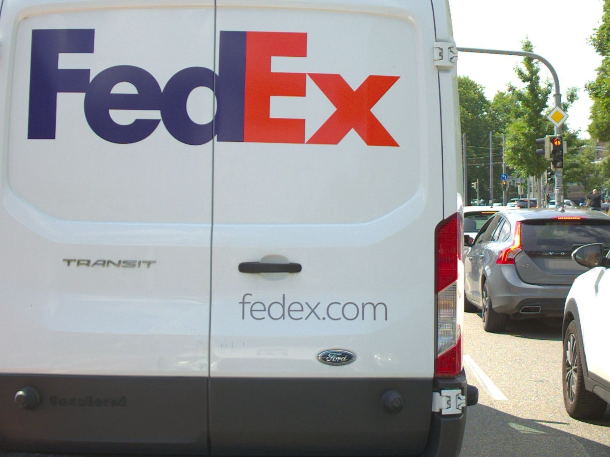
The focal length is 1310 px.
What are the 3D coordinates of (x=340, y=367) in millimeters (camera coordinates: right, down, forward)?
(133, 521, 4935)

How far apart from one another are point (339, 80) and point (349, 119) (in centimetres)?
15

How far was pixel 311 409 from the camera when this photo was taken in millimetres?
4825

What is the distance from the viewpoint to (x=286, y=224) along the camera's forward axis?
4.91 m

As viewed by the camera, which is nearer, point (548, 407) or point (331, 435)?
point (331, 435)

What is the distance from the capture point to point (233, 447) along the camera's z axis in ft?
15.9

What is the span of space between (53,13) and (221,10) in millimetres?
645

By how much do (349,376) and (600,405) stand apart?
15.0 ft

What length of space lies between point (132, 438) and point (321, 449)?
0.71m

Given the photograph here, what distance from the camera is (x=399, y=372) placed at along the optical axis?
491 centimetres

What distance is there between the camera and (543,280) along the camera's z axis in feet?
47.9

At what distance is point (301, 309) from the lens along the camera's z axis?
16.1 ft

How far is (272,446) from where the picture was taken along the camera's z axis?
194 inches

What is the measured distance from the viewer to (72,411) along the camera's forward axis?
16.1ft

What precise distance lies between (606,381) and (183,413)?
4317 mm

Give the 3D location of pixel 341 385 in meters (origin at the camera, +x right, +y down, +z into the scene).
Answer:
(0.14, 0.58, 4.88)

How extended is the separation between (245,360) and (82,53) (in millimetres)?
1320

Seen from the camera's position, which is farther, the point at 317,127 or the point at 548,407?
the point at 548,407

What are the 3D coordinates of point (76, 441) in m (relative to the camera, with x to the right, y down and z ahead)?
(-0.85, 0.79, 4.90)

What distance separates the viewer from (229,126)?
493 centimetres
